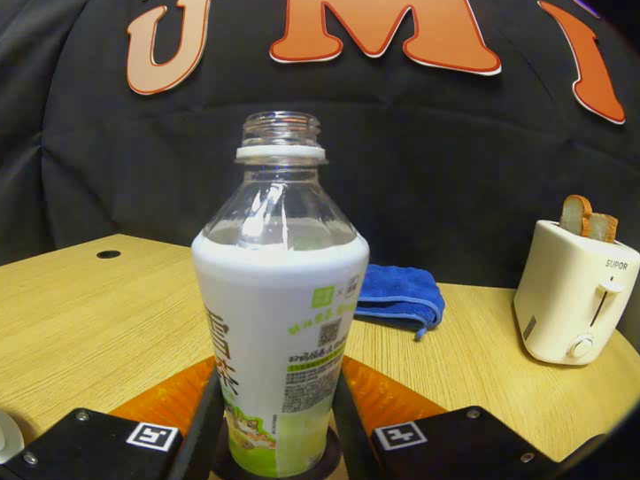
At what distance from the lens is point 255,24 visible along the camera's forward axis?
0.332 m

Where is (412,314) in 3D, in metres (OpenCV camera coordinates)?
(0.113, 0.099, 0.313)

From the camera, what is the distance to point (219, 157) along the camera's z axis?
44.2 centimetres

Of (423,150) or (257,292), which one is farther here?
(423,150)

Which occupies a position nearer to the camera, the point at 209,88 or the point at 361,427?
the point at 361,427

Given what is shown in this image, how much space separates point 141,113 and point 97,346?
516mm

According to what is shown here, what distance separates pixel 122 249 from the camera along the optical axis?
0.491 metres

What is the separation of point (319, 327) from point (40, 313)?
1.327 ft

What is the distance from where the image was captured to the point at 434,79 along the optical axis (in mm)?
312

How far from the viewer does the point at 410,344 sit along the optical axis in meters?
0.292

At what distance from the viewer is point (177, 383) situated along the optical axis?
0.102 m

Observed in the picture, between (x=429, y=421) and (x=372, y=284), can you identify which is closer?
(x=429, y=421)

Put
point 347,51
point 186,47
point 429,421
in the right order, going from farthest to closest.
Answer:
point 186,47, point 347,51, point 429,421

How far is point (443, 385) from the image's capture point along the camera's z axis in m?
0.221

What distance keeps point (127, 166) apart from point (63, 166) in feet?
1.017

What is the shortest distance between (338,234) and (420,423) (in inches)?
3.10

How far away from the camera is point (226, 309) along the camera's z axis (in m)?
0.078

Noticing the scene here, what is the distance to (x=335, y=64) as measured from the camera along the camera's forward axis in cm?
33.6

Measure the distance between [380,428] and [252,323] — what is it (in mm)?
60

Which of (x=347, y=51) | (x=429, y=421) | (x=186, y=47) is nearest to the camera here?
(x=429, y=421)

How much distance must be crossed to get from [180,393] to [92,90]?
82.2cm

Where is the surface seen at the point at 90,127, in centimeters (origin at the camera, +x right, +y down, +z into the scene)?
(-57.1, -33.5, 48.9)

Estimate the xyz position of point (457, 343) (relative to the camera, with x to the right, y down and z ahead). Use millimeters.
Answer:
(169, 137, 290)
